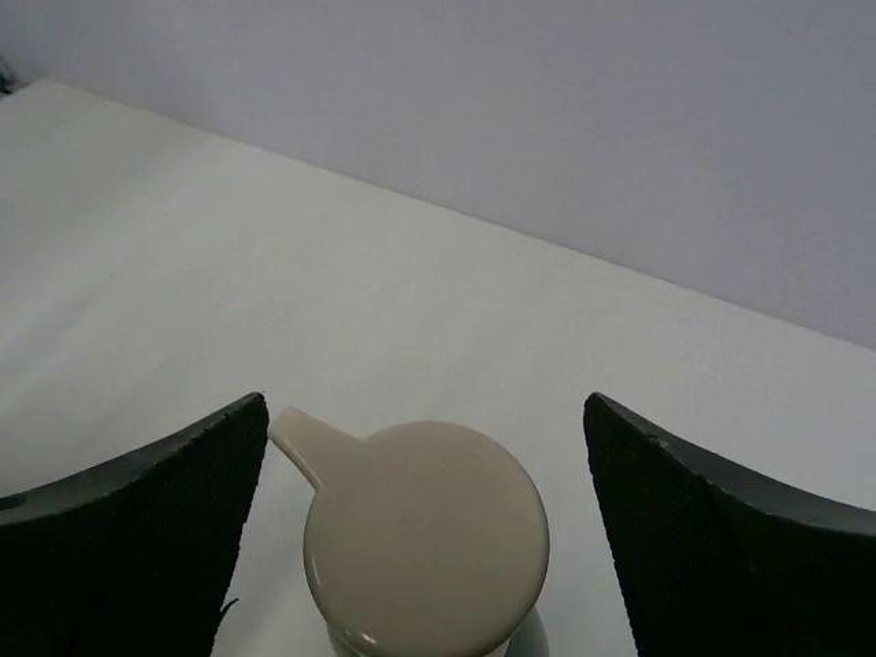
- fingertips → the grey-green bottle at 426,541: 5.1 centimetres.
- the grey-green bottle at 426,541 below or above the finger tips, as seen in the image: Below.
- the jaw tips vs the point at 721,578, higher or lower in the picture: Higher.
